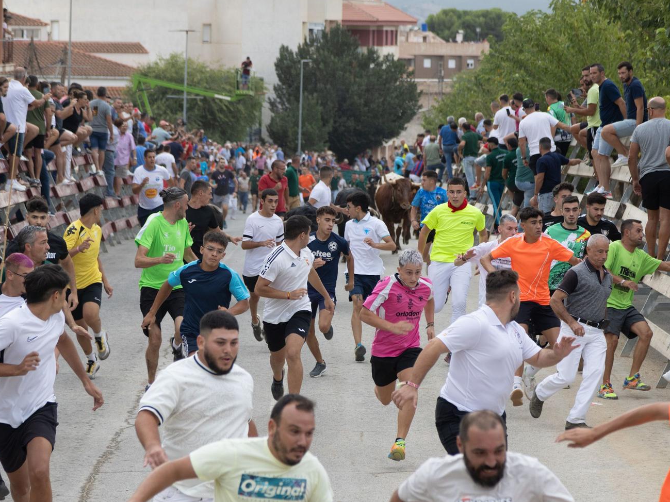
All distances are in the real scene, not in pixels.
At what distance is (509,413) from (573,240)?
2.12 m

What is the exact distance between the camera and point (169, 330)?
1610cm

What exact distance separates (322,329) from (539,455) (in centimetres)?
311

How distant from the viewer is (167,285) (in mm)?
11373

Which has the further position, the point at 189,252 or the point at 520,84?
the point at 520,84

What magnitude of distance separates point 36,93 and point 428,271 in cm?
893

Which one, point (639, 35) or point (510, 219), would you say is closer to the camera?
point (510, 219)

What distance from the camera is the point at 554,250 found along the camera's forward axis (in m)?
12.0

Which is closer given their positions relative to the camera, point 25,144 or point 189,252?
point 189,252

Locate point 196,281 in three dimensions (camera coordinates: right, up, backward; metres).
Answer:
(-1.32, -0.29, -10.93)

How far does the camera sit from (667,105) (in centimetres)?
2615

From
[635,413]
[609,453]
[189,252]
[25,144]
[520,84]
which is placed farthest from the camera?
[520,84]

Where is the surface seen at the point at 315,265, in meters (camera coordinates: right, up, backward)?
(-0.21, -0.16, -12.75)

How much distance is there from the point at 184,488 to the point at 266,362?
775 cm

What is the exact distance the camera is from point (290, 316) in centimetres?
1141

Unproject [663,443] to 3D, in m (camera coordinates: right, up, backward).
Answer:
(3.18, -1.87, -10.92)

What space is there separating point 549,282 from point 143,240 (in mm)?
4406

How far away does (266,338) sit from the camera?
460 inches

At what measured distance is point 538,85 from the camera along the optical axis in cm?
3751

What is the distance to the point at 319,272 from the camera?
13.7m

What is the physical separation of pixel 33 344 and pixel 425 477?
330cm

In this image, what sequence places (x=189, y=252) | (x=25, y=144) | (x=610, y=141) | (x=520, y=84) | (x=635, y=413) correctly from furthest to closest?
(x=520, y=84) > (x=25, y=144) > (x=610, y=141) > (x=189, y=252) > (x=635, y=413)

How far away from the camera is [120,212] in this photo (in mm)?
27417
